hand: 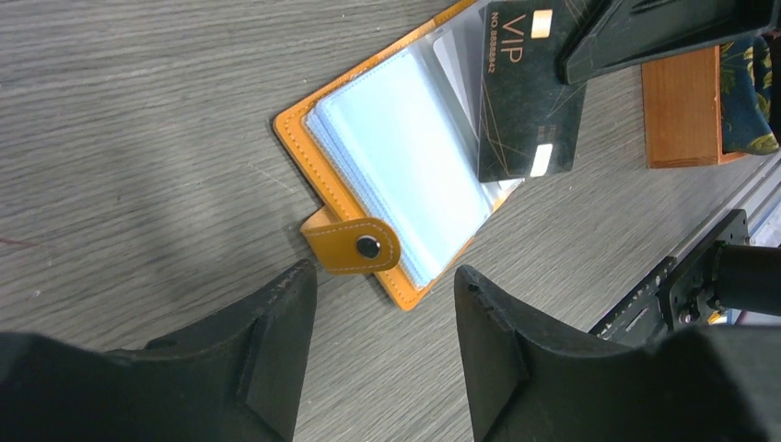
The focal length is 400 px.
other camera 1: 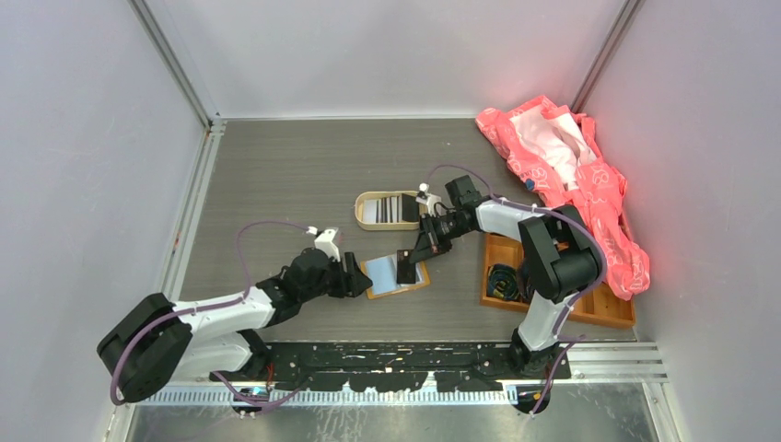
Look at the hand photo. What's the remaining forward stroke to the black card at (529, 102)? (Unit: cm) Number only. 8.5
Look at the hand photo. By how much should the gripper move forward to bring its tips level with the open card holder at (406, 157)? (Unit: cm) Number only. 5.5
